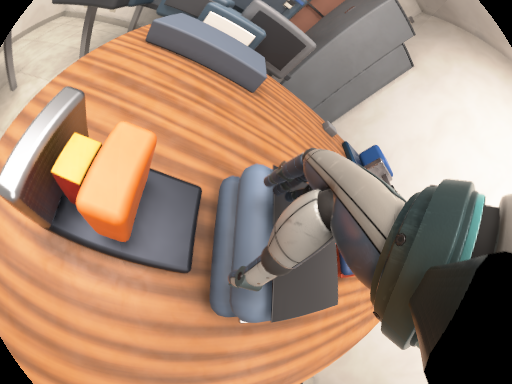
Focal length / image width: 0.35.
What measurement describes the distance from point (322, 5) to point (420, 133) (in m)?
1.943

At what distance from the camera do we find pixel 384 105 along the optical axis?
4.308ft

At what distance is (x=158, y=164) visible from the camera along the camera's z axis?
0.269 metres

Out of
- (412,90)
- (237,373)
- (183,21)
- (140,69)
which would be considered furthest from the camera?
(412,90)

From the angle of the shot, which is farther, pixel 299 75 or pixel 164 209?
pixel 299 75

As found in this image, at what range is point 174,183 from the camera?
0.245 m

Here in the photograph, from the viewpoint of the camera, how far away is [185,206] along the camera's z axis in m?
0.243

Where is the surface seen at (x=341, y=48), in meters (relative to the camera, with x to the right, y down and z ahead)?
(0.772, -1.295, 1.094)

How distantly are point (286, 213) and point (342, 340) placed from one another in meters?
0.571

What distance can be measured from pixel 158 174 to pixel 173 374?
313 millimetres

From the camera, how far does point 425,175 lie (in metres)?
0.897

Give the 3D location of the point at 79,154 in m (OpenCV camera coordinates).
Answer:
(-0.166, -0.035, 0.104)

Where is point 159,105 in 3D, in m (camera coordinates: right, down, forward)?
(-0.209, -0.187, 0.313)

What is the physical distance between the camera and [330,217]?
0.247 feet

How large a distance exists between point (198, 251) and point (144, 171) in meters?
0.162

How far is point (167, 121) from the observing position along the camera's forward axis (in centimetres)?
31.2

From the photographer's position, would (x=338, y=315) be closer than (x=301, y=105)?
Yes

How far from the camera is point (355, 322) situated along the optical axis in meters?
0.428

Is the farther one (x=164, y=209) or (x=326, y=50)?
(x=326, y=50)

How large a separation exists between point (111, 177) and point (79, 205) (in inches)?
1.39

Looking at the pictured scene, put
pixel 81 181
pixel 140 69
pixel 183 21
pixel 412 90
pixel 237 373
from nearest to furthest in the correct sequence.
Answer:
1. pixel 81 181
2. pixel 237 373
3. pixel 140 69
4. pixel 183 21
5. pixel 412 90

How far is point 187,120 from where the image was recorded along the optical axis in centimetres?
34.7

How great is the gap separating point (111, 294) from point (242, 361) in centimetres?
23.3
